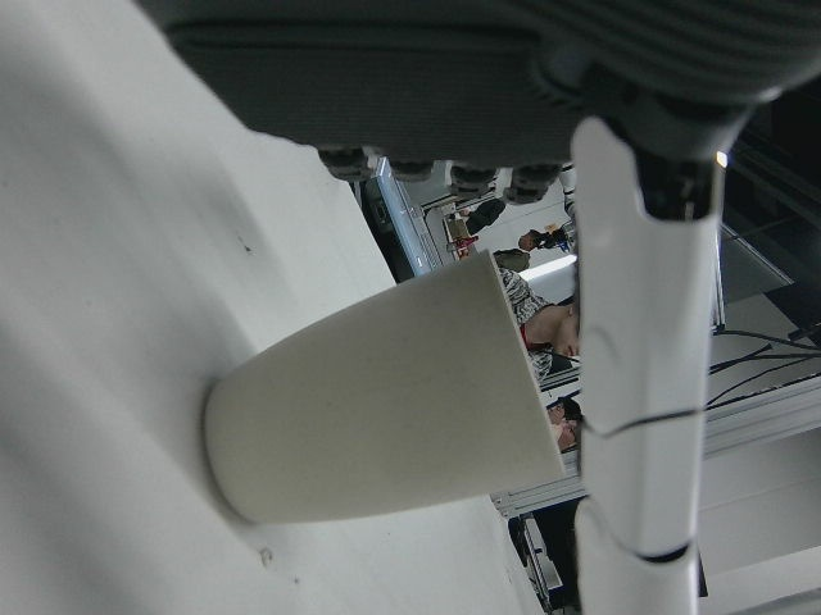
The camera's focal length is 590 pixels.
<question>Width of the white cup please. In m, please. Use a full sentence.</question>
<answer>From the image, the width of the white cup is estimated at 0.065 m.</answer>
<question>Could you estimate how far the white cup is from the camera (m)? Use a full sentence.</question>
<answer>In this image, the depth of the white cup is roughly 0.164 m.</answer>
